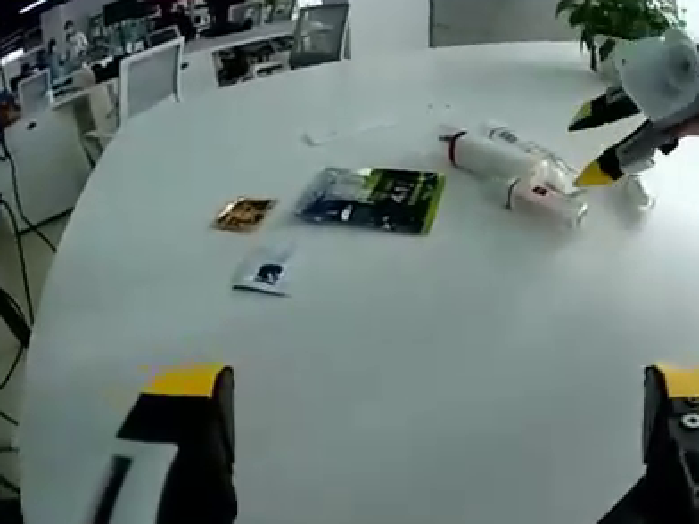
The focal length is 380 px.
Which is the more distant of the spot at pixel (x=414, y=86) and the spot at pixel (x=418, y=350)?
The spot at pixel (x=414, y=86)
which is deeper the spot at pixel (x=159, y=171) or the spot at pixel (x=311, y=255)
The spot at pixel (x=159, y=171)
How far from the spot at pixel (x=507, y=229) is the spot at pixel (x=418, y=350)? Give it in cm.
Approximately 16.7 centimeters
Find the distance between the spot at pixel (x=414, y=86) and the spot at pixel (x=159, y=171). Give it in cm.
Approximately 55.9 centimeters
